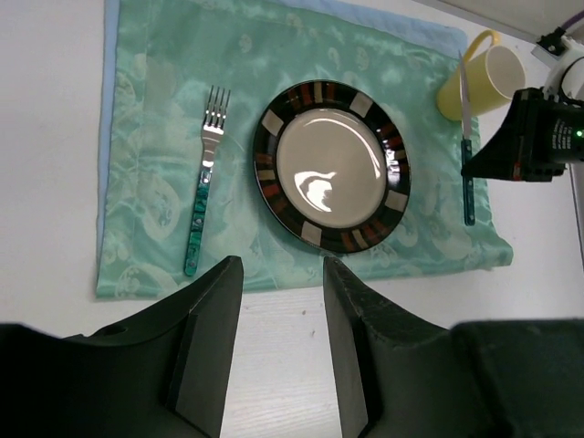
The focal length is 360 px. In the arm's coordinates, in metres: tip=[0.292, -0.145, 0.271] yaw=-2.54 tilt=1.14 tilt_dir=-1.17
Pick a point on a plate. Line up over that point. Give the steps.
Plate: pixel (331, 164)
Going straight down, the gripper lands at: (196, 285)
Gap right in the picture ≈ 0.161 m
Gap up in the picture ≈ 0.154 m
Picture right, in the arm's axes = (cos(yaw), sin(yaw)) = (cos(-2.54), sin(-2.54)) = (-0.824, -0.566)
Picture up, in the arm's axes = (-sin(yaw), cos(yaw)) = (0.566, -0.824)
Move = gap right · picture right + gap up · picture up = 0.161 · (-0.824, -0.566) + 0.154 · (0.566, -0.824) = (-0.046, -0.218) m
New position = tip + move = (0.292, -0.145) + (-0.046, -0.218) = (0.246, -0.363) m
Length of the move = √((-0.046)² + (-0.218)²) = 0.223 m
Lined up before the move (within 0.02 m)? 0.223 ≥ 0.02, so no
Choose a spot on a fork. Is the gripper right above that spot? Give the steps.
Fork: pixel (215, 113)
Going straight down, the gripper lands at: (196, 285)
Gap right in the picture ≈ 0.011 m
Gap up in the picture ≈ 0.196 m
Picture right, in the arm's axes = (cos(yaw), sin(yaw)) = (cos(-2.54), sin(-2.54)) = (-0.824, -0.566)
Picture up, in the arm's axes = (-sin(yaw), cos(yaw)) = (0.566, -0.824)
Move = gap right · picture right + gap up · picture up = 0.011 · (-0.824, -0.566) + 0.196 · (0.566, -0.824) = (0.102, -0.168) m
New position = tip + move = (0.292, -0.145) + (0.102, -0.168) = (0.394, -0.313) m
Length of the move = √(0.102² + (-0.168)²) = 0.197 m
Lined up (within 0.02 m)? 0.197 ≥ 0.02, so no
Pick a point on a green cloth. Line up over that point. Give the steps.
Green cloth: pixel (254, 47)
Going straight down, the gripper lands at: (196, 285)
Gap right in the picture ≈ 0.054 m
Gap up in the picture ≈ 0.292 m
Picture right, in the arm's axes = (cos(yaw), sin(yaw)) = (cos(-2.54), sin(-2.54)) = (-0.824, -0.566)
Picture up, in the arm's axes = (-sin(yaw), cos(yaw)) = (0.566, -0.824)
Move = gap right · picture right + gap up · picture up = 0.054 · (-0.824, -0.566) + 0.292 · (0.566, -0.824) = (0.121, -0.271) m
New position = tip + move = (0.292, -0.145) + (0.121, -0.271) = (0.413, -0.416) m
Length of the move = √(0.121² + (-0.271)²) = 0.297 m
Lined up before the move (within 0.02 m)? 0.297 ≥ 0.02, so no
